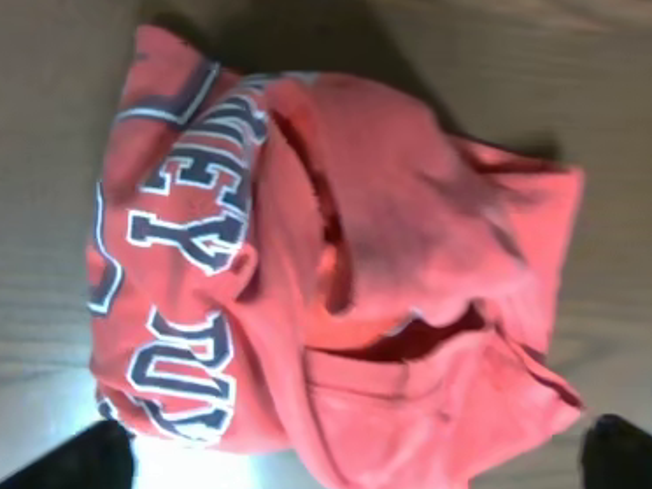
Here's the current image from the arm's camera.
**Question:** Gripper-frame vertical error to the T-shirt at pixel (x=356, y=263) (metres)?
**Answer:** down by 0.023

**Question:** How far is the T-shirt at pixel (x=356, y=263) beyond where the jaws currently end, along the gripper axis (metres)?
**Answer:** 0.110

